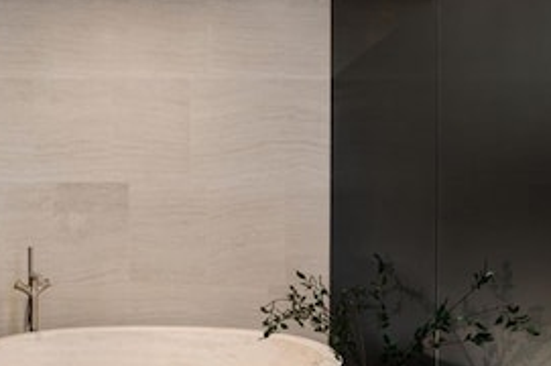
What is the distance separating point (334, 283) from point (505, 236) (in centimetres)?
181

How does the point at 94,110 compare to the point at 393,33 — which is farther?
the point at 94,110

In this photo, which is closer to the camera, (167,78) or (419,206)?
(419,206)

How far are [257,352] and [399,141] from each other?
133 cm

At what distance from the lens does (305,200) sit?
150 inches

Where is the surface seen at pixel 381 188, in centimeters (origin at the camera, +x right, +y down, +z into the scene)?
(46, 3, 302)

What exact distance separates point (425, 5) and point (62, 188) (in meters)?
2.17

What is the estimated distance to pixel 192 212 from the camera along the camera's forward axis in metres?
3.68

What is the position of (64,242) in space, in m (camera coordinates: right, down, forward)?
(-1.23, 0.35, 3.54)

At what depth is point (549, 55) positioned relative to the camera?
5.91ft

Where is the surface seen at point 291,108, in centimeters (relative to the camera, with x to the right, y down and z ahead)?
(7, -43, 381)

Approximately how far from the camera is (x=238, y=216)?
3.73 m

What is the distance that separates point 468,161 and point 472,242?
10.4 inches

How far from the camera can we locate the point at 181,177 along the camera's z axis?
3.67m

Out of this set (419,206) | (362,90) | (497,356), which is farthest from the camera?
(362,90)

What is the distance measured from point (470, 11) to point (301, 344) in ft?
5.76

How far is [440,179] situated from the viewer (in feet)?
7.90

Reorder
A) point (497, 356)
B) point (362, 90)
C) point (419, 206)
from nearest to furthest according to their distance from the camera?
1. point (497, 356)
2. point (419, 206)
3. point (362, 90)

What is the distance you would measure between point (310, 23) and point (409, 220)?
1.63 metres

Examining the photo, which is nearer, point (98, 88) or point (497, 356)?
point (497, 356)

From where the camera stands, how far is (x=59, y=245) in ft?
11.6

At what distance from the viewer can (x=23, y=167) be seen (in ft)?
11.5

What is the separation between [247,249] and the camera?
3.73 m
